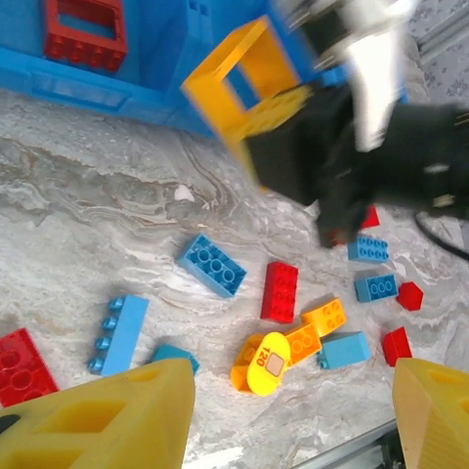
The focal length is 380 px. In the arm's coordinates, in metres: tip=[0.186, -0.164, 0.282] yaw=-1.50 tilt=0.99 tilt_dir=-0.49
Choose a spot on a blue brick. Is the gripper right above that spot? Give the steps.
Blue brick: at (114, 347)
Going straight down, the gripper lands at: (71, 371)
Error right in the image ≈ 0.021 m
Error up in the image ≈ 0.019 m
Image right, in the arm's axes = (cos(yaw), sin(yaw)) = (cos(-1.50), sin(-1.50)) = (0.071, -0.997)
Image up, in the arm's axes = (-sin(yaw), cos(yaw)) = (0.997, 0.071)
Move = error right · image right + error up · image up = 0.021 · (0.071, -0.997) + 0.019 · (0.997, 0.071) = (0.020, -0.020) m
New position = tip + move = (0.186, -0.164) + (0.020, -0.020) = (0.206, -0.184) m
Distance to move = √(0.020² + (-0.020)²) = 0.028 m
Lined up (within 0.02 m)? 0.028 ≥ 0.02, so no
